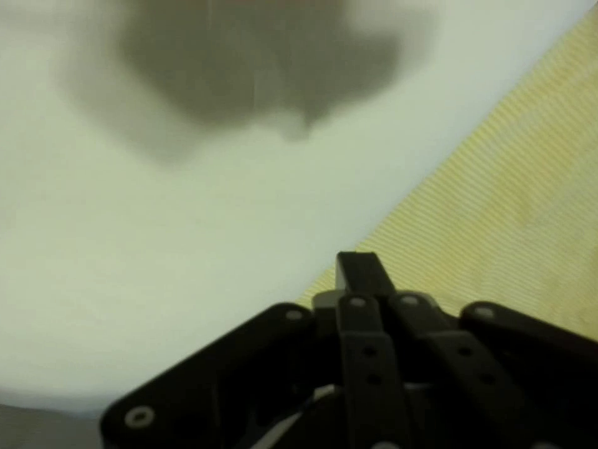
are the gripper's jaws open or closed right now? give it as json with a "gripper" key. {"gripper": "closed"}
Check: the yellow sheet at <531, 219> nearer than 30 cm to camera? No
Give me the depth of the spot at <427, 264>. Approximately 66.2 cm
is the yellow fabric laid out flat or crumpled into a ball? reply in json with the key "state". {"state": "laid out flat"}
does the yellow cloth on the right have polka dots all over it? no, the yellow cloth has thin stripes rather than polka dots.
What's the front-to-back distance from the spot at <330, 179> to the spot at <584, 184>, relative to the camera? Approximately 31.8 cm
